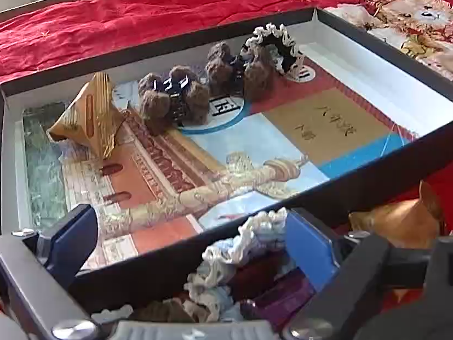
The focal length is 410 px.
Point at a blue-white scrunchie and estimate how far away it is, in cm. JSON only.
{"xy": [237, 248], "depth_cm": 16.2}
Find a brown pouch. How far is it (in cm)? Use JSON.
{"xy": [396, 221], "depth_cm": 18.0}
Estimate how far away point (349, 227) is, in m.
0.22
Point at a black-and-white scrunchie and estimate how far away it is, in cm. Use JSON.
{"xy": [274, 40], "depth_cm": 33.5}
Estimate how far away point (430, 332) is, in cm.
5.2
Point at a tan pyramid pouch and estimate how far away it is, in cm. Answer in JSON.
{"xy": [90, 117], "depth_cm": 27.3}
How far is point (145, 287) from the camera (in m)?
0.18
